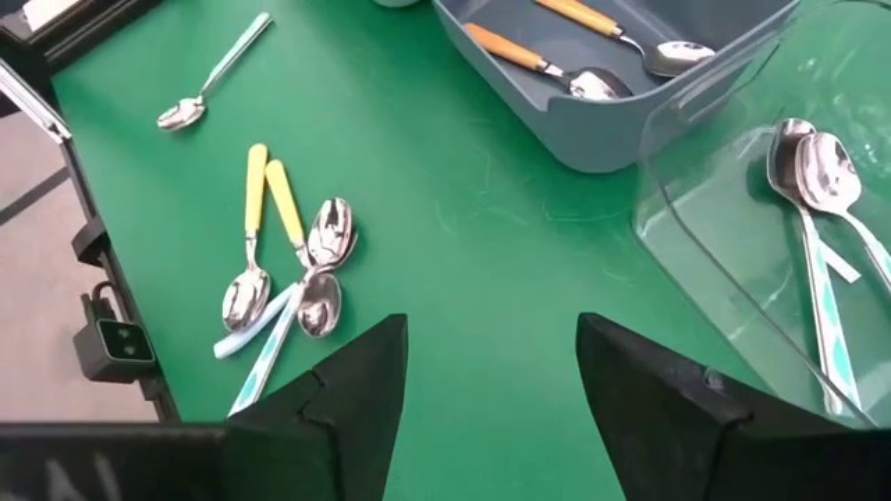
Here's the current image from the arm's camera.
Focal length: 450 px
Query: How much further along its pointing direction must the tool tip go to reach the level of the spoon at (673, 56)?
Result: 30.4 cm
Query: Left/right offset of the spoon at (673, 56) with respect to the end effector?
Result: Right by 17.4 cm
